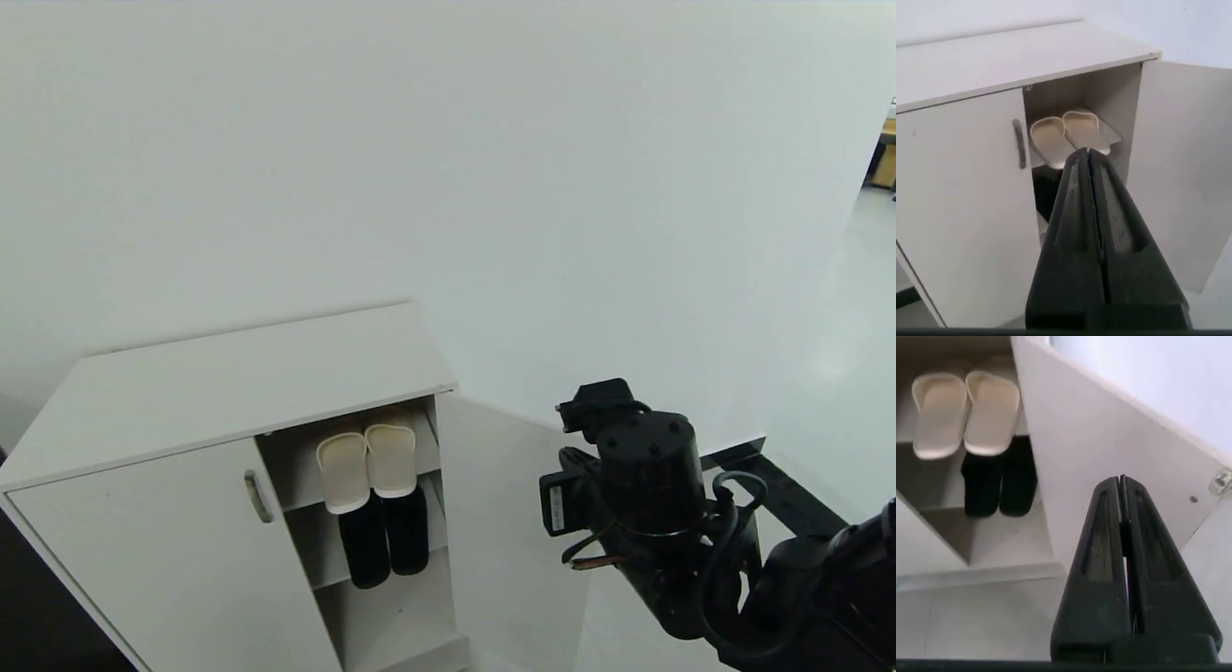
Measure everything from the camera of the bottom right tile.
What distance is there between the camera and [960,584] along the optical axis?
1144mm

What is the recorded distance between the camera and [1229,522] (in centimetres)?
116.9

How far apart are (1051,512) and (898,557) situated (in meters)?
0.485

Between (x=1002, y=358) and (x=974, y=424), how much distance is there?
17.4 cm

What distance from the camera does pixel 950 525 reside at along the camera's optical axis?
1.076 metres

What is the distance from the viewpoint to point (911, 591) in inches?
45.62

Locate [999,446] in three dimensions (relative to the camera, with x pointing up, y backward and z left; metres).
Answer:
(0.100, -0.547, 0.111)

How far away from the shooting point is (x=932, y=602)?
1.133 metres

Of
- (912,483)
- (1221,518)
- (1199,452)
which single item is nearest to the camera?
(1199,452)

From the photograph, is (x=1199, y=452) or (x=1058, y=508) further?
(x=1058, y=508)

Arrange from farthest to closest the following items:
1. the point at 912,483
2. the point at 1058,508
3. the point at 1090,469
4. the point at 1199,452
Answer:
the point at 912,483 > the point at 1058,508 > the point at 1090,469 > the point at 1199,452

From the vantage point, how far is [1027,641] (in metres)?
1.041

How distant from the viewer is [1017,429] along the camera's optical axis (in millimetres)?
580

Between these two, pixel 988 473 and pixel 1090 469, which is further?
pixel 988 473

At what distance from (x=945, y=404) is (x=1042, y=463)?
0.734ft

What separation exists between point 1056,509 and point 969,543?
50.9 cm

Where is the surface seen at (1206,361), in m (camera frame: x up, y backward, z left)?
(0.361, -0.732, -0.359)

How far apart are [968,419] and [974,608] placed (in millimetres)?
752

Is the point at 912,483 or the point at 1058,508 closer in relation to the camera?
the point at 1058,508

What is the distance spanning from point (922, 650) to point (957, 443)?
833 millimetres

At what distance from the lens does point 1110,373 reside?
0.777 metres

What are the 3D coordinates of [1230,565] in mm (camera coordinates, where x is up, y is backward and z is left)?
(-236, -1092, -631)

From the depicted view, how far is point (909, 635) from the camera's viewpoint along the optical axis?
3.593 ft
